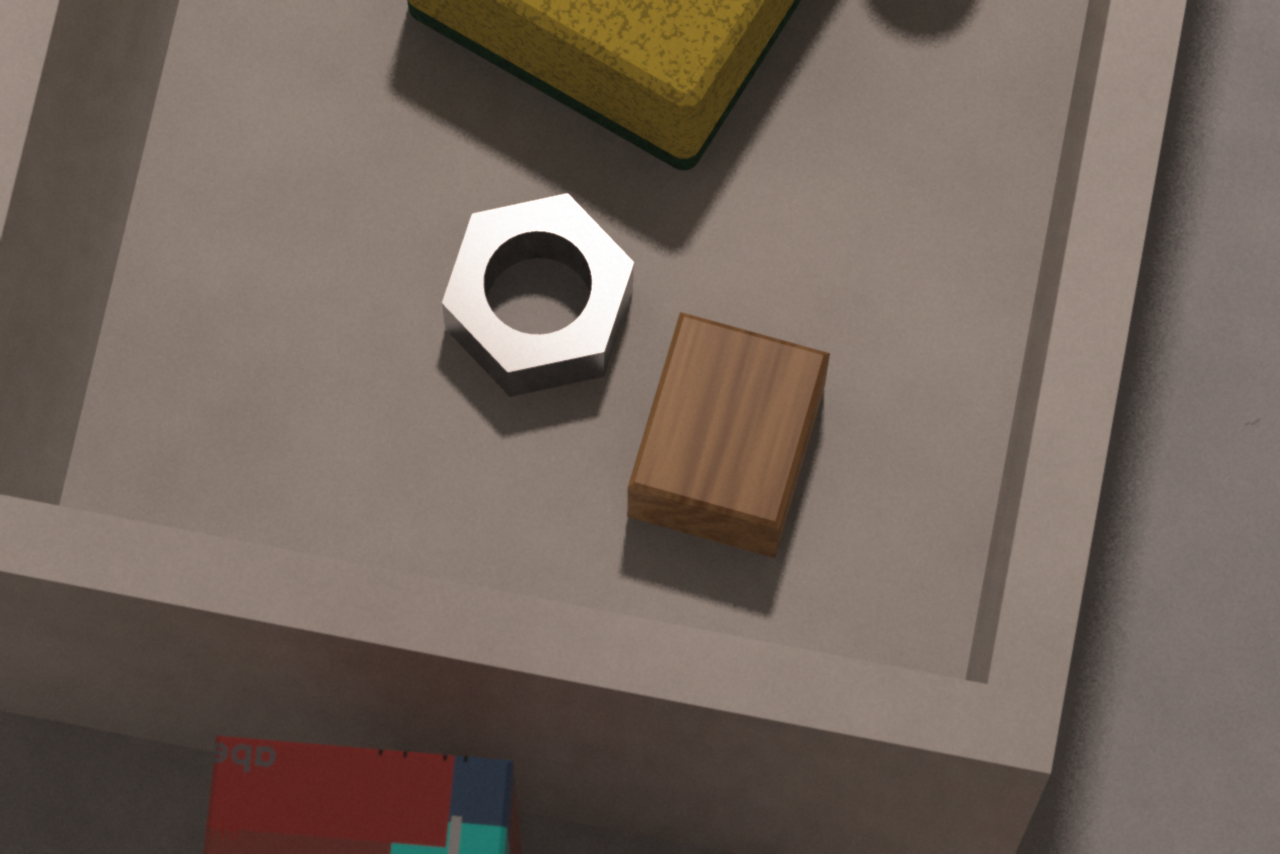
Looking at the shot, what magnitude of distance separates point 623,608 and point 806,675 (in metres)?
0.127

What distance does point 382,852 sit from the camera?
694 millimetres

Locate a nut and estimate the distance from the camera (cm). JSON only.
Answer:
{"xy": [519, 242], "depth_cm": 89.8}

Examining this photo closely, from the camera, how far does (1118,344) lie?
2.570 feet

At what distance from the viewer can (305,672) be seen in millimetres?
801

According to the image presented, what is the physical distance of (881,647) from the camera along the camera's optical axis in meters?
0.889

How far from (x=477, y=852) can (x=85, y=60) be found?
20.4 centimetres

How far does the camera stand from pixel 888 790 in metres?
0.801

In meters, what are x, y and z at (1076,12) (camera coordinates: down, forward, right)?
(-0.081, 0.924, 0.086)

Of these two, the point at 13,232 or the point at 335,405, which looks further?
the point at 335,405

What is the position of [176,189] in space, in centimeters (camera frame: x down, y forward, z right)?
(-4.6, 91.3, -9.0)

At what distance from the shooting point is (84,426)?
0.900 meters

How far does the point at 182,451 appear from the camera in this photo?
2.949 feet

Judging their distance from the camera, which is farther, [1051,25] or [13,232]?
[1051,25]

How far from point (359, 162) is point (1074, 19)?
143 mm

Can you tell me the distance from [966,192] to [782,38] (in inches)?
1.87

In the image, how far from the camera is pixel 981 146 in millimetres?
916
